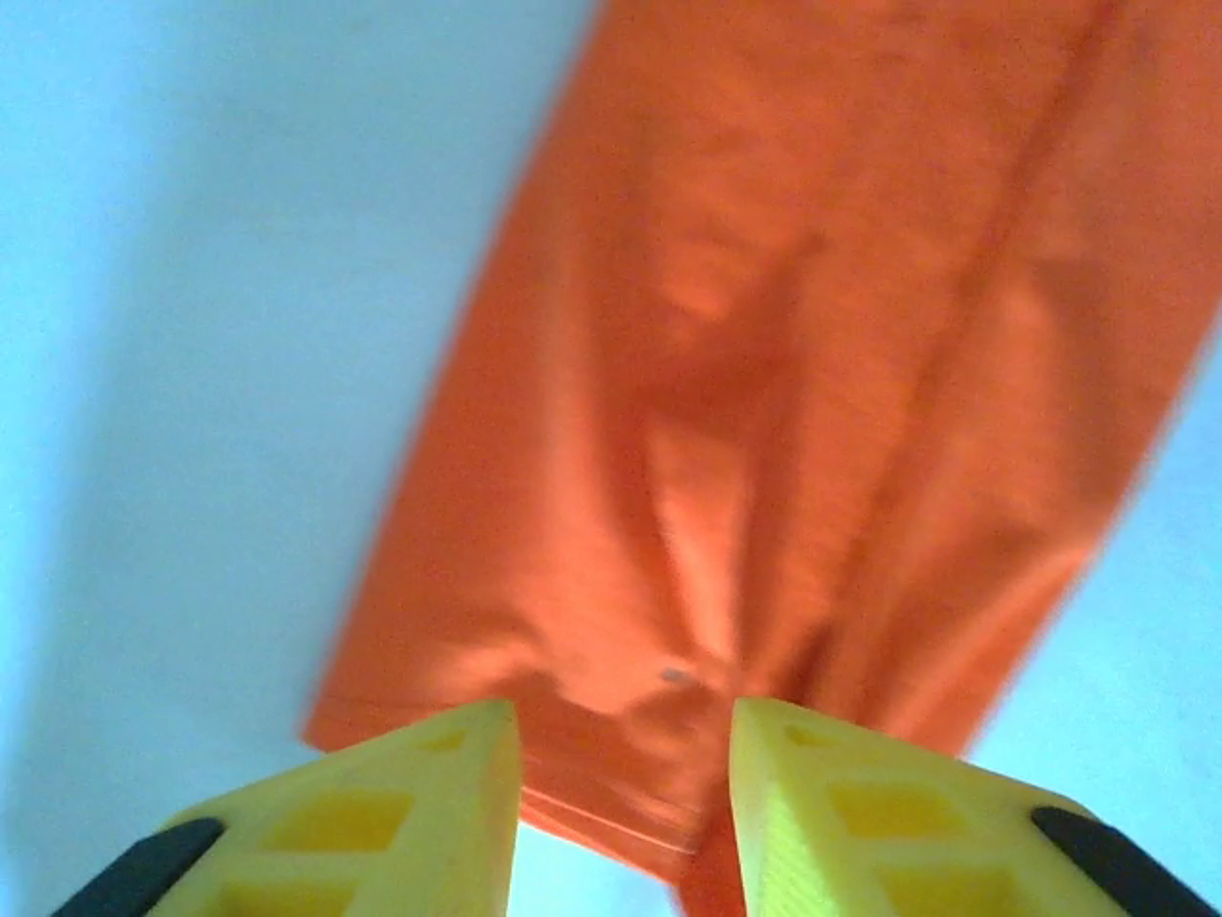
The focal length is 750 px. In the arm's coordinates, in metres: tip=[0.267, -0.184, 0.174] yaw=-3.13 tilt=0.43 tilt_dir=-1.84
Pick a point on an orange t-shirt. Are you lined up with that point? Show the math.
Orange t-shirt: at (837, 323)
Where the gripper would land: (566, 546)
Gap right in the picture ~ 0.093 m
Gap up in the picture ~ 0.072 m
Picture right, in the arm's axes = (cos(yaw), sin(yaw)) = (cos(-3.13), sin(-3.13)) = (-1.000, -0.012)
Picture up, in the arm's axes = (-sin(yaw), cos(yaw)) = (0.012, -1.000)
Move = gap right * picture right + gap up * picture up = 0.093 * (-1.000, -0.012) + 0.072 * (0.012, -1.000) = (-0.092, -0.073) m
New position = tip + move = (0.267, -0.184) + (-0.092, -0.073) = (0.175, -0.257) m
Length of the move = sqrt((-0.092)**2 + (-0.073)**2) = 0.117 m
Lined up (within 0.02 m)? 0.117 >= 0.02, so no
